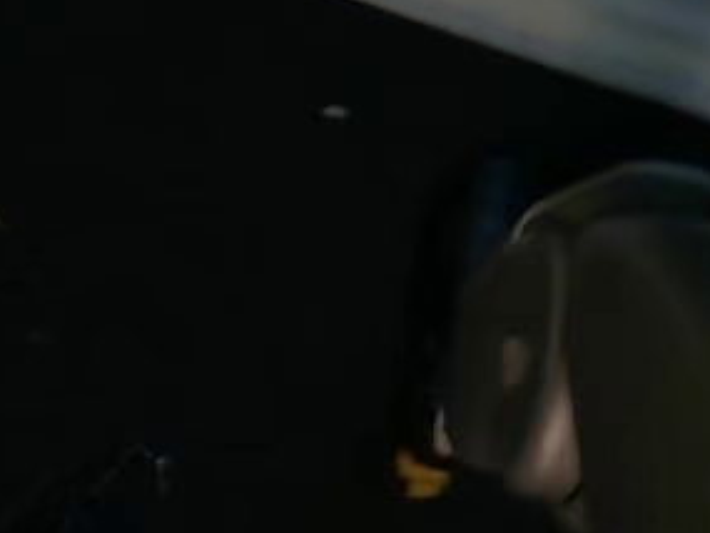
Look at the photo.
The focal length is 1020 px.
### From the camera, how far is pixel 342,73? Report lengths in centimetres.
57.5

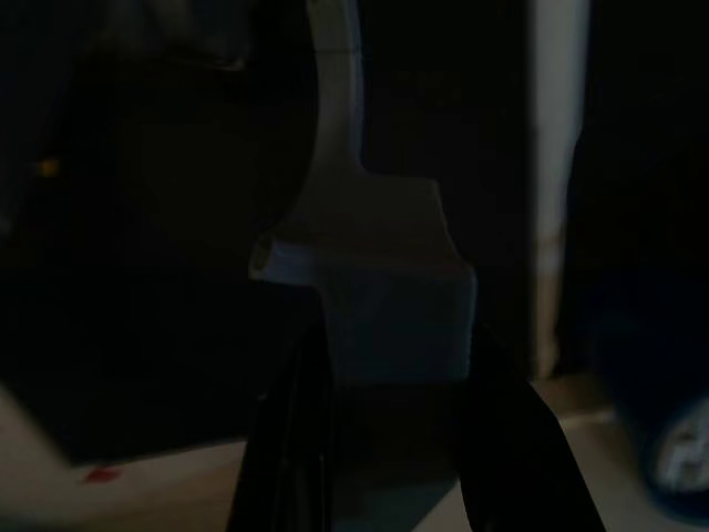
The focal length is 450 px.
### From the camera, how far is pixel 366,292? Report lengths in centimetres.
7.1

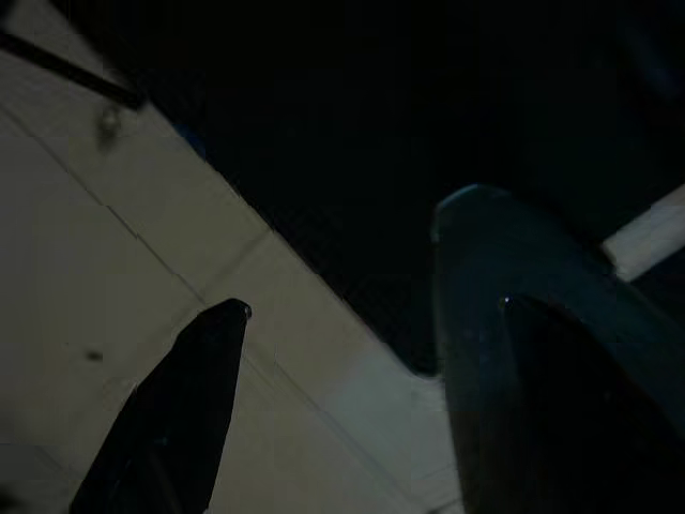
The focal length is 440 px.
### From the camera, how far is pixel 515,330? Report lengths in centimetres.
9.5

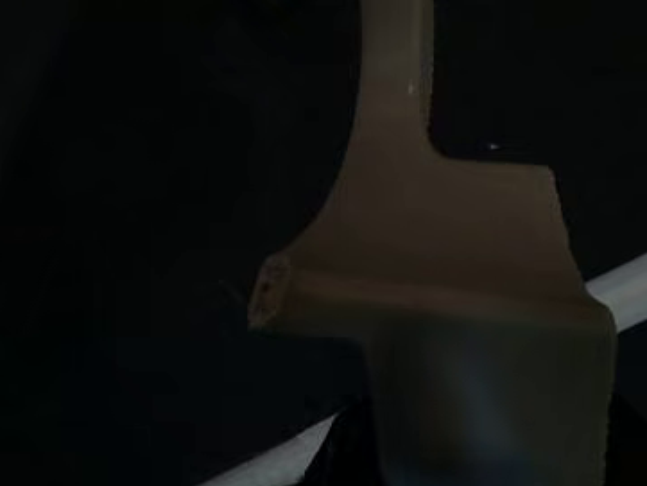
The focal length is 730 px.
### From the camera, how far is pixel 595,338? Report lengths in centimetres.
6.8

